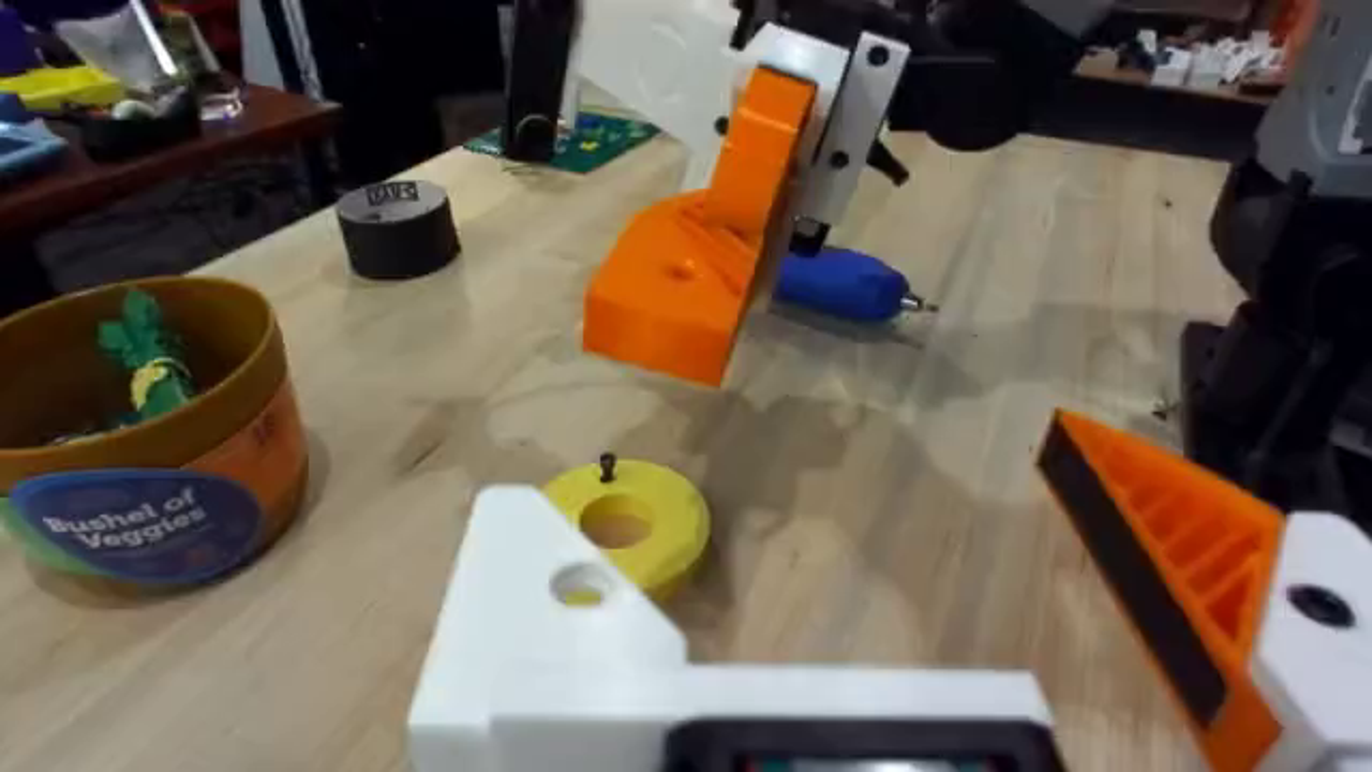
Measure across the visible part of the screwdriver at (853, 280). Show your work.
Real size ≈ 4.5 cm
Edge pixels: (843, 318), (861, 254)
Apparent size = √((861 − 843)² + (318 − 254)²) = 66 px
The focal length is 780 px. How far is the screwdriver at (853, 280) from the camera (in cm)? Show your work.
Distance from the camera = focal length × real size / apparent size = 780 × 4.5 / 66 = 53.2 cm
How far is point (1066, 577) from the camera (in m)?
0.368
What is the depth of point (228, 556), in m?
0.362
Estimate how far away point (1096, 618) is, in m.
0.350
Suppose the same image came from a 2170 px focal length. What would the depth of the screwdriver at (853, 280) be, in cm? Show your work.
Distance from the camera = focal length × real size / apparent size = 2170 × 4.5 / 66 = 148.0 cm
